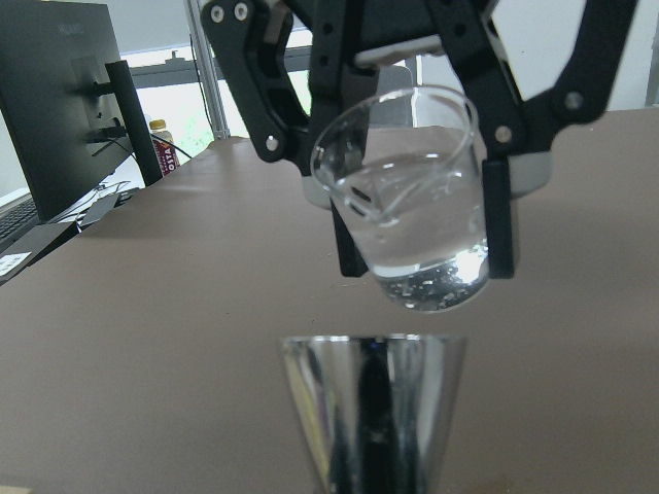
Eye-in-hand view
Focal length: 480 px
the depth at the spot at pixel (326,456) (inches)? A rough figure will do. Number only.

4

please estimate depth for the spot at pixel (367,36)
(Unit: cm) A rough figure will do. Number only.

14

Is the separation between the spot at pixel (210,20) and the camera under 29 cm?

yes

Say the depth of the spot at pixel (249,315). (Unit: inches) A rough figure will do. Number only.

19

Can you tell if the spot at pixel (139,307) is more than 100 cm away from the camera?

no

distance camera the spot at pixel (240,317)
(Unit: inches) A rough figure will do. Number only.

19

